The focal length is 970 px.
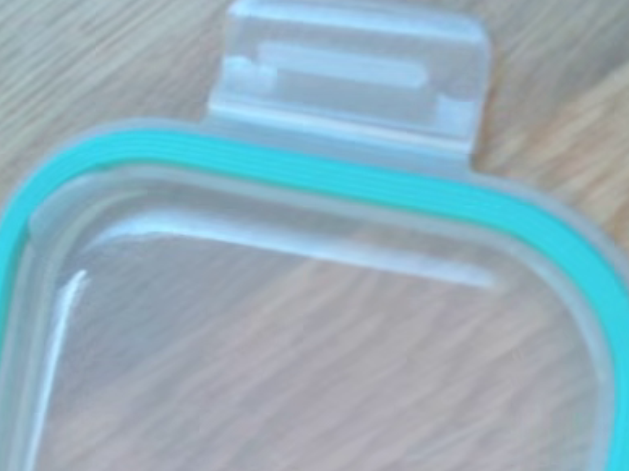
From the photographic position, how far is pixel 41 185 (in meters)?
0.189

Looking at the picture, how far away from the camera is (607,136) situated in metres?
0.166

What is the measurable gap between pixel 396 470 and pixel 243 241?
0.050m

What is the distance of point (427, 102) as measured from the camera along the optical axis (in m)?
0.175

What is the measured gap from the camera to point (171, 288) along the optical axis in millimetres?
185

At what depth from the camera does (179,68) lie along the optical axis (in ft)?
0.622

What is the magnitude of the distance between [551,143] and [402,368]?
0.154 feet

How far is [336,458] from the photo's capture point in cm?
17.3

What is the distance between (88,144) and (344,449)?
7.5 cm

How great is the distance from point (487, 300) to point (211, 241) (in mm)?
53

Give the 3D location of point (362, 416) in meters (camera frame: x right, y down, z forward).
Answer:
(0.009, 0.033, 0.173)

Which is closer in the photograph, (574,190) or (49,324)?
(574,190)

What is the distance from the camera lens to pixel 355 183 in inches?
6.90

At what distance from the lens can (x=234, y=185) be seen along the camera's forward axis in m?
0.183

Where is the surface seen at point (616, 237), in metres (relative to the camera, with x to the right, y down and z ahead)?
(0.051, 0.000, 0.164)

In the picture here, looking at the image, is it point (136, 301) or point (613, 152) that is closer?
point (613, 152)
